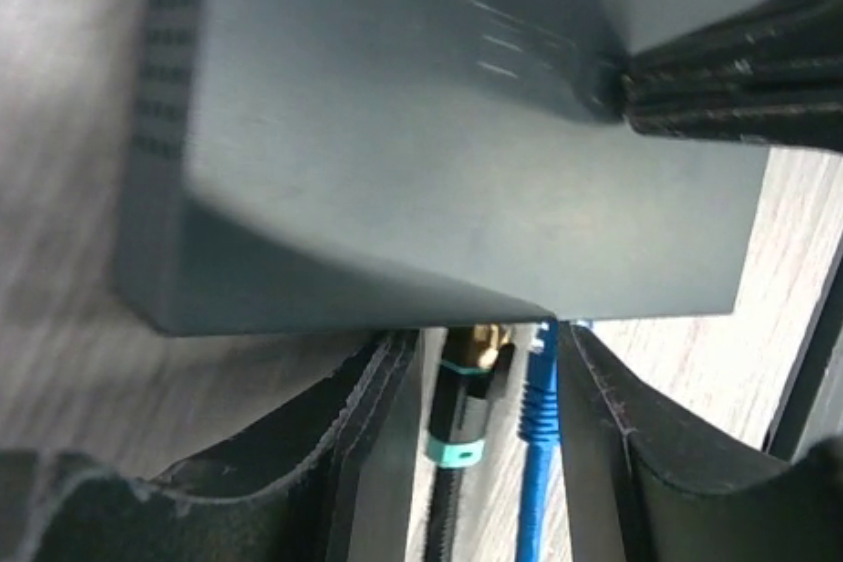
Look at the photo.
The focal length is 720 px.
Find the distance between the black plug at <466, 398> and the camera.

14.9 cm.

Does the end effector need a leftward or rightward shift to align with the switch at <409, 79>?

Left.

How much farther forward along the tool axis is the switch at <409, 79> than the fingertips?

1.0 cm.

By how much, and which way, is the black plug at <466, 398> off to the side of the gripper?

0.4 cm left.

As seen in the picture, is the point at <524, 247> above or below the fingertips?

Above.

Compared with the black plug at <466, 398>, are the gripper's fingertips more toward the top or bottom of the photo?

Top.

